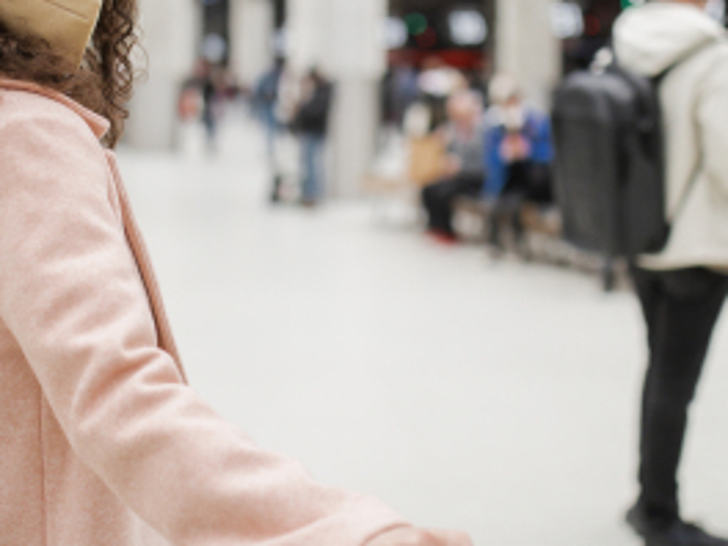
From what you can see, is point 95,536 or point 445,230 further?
point 445,230

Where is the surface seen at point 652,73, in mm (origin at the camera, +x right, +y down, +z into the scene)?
(958, -665, 4295)

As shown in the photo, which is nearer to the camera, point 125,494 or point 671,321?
point 125,494

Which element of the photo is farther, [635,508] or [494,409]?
[494,409]

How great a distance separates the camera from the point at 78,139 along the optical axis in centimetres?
140

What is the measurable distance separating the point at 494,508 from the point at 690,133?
1481mm

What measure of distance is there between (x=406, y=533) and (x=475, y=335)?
6.89 meters

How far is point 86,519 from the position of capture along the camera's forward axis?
143 centimetres

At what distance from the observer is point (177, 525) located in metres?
1.22

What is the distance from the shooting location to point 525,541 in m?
4.34

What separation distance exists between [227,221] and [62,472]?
13.7 m

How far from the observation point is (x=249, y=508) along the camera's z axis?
1.20m

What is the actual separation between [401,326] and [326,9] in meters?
10.6

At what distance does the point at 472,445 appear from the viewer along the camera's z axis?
5.50 metres

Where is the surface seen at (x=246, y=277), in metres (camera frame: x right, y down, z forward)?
(-0.95, 0.03, 10.54)

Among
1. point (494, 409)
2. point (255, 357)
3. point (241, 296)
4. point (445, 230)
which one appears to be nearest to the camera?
point (494, 409)

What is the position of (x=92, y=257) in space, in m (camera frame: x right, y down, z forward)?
(-0.27, -0.02, 1.32)

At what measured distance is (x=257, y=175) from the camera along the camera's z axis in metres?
23.3

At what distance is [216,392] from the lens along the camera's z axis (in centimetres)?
645

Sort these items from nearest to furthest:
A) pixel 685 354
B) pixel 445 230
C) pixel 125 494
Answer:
pixel 125 494
pixel 685 354
pixel 445 230

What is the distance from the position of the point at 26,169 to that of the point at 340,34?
56.0ft

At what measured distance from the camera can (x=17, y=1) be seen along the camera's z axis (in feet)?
4.94

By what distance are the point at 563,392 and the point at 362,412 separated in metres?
1.08
